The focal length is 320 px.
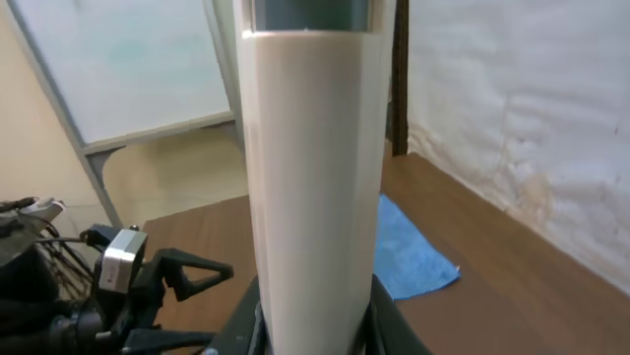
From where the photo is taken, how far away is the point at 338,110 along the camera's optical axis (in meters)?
0.05

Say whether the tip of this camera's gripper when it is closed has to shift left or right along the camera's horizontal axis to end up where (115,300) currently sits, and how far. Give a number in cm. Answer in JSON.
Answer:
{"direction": "left", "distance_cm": 18.5}

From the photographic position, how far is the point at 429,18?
29.91 inches

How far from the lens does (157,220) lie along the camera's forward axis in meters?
0.89

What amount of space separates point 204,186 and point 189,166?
12.7 centimetres

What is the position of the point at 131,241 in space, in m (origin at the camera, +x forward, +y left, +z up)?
(0.294, 0.167, -0.056)

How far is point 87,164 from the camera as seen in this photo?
4.323 ft

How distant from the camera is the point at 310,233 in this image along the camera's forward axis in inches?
2.44

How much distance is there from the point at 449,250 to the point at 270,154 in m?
0.61

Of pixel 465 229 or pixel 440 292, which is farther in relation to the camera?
pixel 465 229

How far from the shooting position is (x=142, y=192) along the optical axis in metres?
1.51

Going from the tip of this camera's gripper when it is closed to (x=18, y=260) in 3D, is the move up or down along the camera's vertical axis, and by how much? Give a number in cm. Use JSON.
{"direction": "down", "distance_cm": 3.9}

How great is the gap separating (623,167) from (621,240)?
0.11 m

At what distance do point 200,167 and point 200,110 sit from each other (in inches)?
11.41

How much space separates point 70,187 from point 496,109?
162.4 cm

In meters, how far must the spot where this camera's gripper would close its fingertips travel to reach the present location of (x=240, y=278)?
0.56

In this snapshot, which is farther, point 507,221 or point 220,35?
point 220,35

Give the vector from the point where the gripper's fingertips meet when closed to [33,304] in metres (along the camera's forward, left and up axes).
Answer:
(0.187, 0.250, -0.081)

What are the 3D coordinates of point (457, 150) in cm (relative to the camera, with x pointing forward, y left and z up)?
(77.5, -34.7, 7.1)

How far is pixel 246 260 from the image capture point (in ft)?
2.16

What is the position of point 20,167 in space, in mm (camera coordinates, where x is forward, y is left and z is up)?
(1316, 1204, 52)

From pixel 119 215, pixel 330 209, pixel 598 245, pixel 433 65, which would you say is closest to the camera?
pixel 330 209

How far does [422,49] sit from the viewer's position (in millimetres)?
821

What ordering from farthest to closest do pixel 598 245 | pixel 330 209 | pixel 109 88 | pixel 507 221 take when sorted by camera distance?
1. pixel 109 88
2. pixel 507 221
3. pixel 598 245
4. pixel 330 209

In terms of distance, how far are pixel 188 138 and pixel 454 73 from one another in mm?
1152

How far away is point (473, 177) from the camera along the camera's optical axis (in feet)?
2.43

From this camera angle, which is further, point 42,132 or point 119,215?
point 119,215
